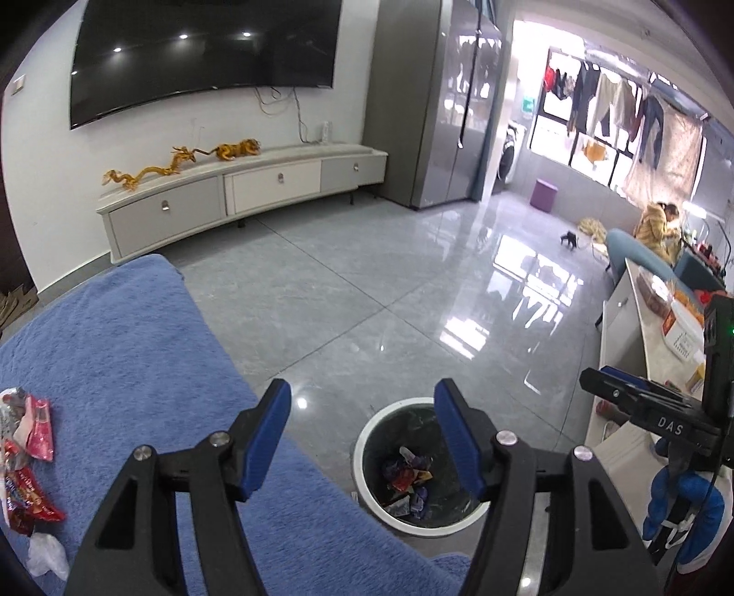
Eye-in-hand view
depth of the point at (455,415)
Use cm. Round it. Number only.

9

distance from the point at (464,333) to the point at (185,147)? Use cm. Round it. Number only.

156

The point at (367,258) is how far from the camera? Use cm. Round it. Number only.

134

